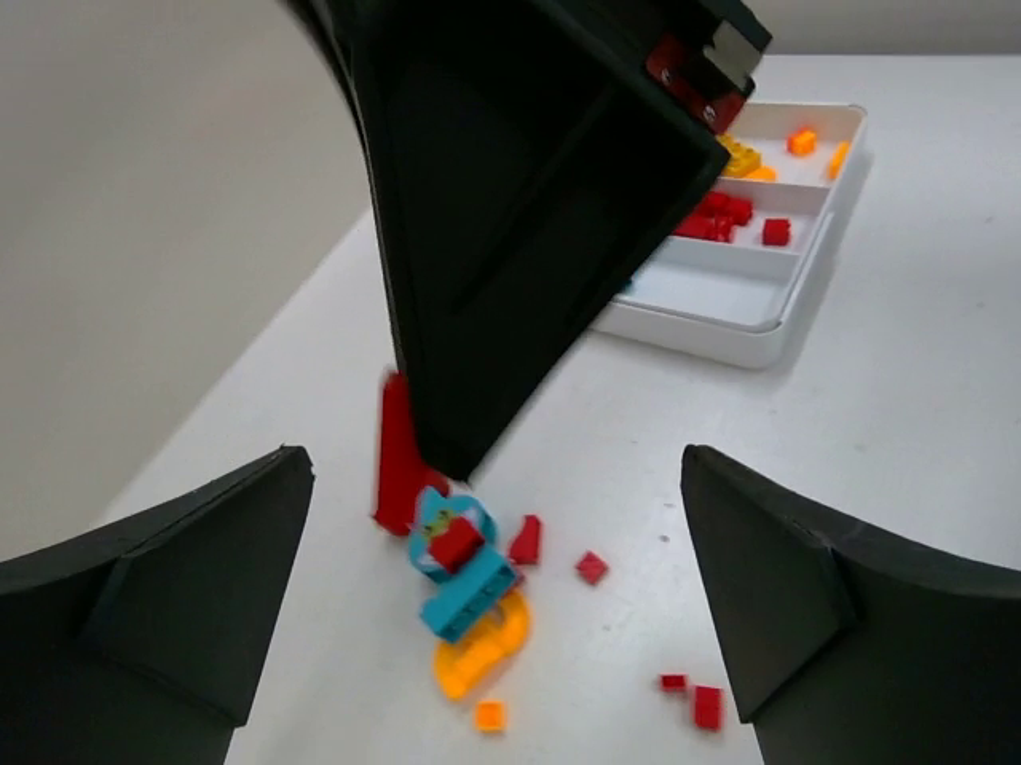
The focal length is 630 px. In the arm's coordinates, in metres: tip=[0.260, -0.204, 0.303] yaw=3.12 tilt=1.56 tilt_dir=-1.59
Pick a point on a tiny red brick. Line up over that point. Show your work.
Tiny red brick: pixel (707, 705)
Where the gripper would land: (490, 459)
Gap right in the picture ≈ 0.021 m
Gap up in the picture ≈ -0.002 m
Picture right, in the arm's axes = (cos(yaw), sin(yaw)) = (cos(3.12), sin(3.12)) = (-1.000, 0.022)
Picture up, in the arm's axes = (-sin(yaw), cos(yaw)) = (-0.022, -1.000)
Move = gap right * picture right + gap up * picture up = 0.021 * (-1.000, 0.022) + (-0.002) * (-0.022, -1.000) = (-0.021, 0.002) m
Goal = tip + move = (0.260, -0.204) + (-0.021, 0.002) = (0.239, -0.202) m
Distance to move = sqrt((-0.021)^2 + 0.002^2) = 0.021 m
Lined up already (within 0.02 m)? 0.021 >= 0.02, so no
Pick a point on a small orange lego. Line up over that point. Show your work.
Small orange lego: pixel (490, 716)
Where the gripper would land: (490, 459)
Gap right in the picture ≈ -0.109 m
Gap up in the picture ≈ 0.002 m
Picture right, in the arm's axes = (cos(yaw), sin(yaw)) = (cos(3.12), sin(3.12)) = (-1.000, 0.022)
Picture up, in the arm's axes = (-sin(yaw), cos(yaw)) = (-0.022, -1.000)
Move = gap right * picture right + gap up * picture up = -0.109 * (-1.000, 0.022) + 0.002 * (-0.022, -1.000) = (0.109, -0.004) m
Goal = tip + move = (0.260, -0.204) + (0.109, -0.004) = (0.369, -0.208) m
Distance to move = sqrt(0.109^2 + (-0.004)^2) = 0.109 m
Lined up already (within 0.02 m)? 0.109 >= 0.02, so no
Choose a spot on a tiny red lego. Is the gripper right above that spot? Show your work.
Tiny red lego: pixel (527, 545)
Where the gripper would land: (490, 459)
Gap right in the picture ≈ -0.080 m (as if seen from straight overhead; perspective puts the point's pixel right of the landing spot)
Gap up in the picture ≈ 0.106 m (as if seen from straight overhead; perspective puts the point's pixel below the landing spot)
Picture right, in the arm's axes = (cos(yaw), sin(yaw)) = (cos(3.12), sin(3.12)) = (-1.000, 0.022)
Picture up, in the arm's axes = (-sin(yaw), cos(yaw)) = (-0.022, -1.000)
Move = gap right * picture right + gap up * picture up = -0.080 * (-1.000, 0.022) + 0.106 * (-0.022, -1.000) = (0.078, -0.108) m
Goal = tip + move = (0.260, -0.204) + (0.078, -0.108) = (0.338, -0.312) m
Distance to move = sqrt(0.078^2 + (-0.108)^2) = 0.133 m
Lined up (within 0.02 m)? 0.133 >= 0.02, so no
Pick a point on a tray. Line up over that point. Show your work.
Tray: pixel (718, 302)
Where the gripper would land: (490, 459)
Gap right in the picture ≈ 0.087 m
Gap up in the picture ≈ 0.295 m
Picture right, in the arm's axes = (cos(yaw), sin(yaw)) = (cos(3.12), sin(3.12)) = (-1.000, 0.022)
Picture up, in the arm's axes = (-sin(yaw), cos(yaw)) = (-0.022, -1.000)
Move = gap right * picture right + gap up * picture up = 0.087 * (-1.000, 0.022) + 0.295 * (-0.022, -1.000) = (-0.093, -0.293) m
Goal = tip + move = (0.260, -0.204) + (-0.093, -0.293) = (0.167, -0.497) m
Distance to move = sqrt((-0.093)^2 + (-0.293)^2) = 0.307 m
Lined up already (within 0.02 m)? 0.307 >= 0.02, so no
